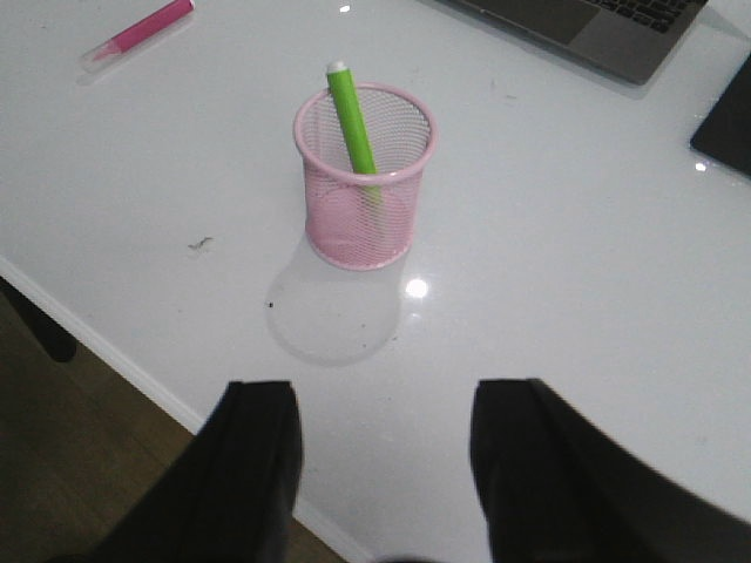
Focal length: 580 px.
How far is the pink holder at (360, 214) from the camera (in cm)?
36.6
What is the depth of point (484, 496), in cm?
10.2
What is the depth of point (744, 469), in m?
0.35
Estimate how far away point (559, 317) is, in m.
0.40
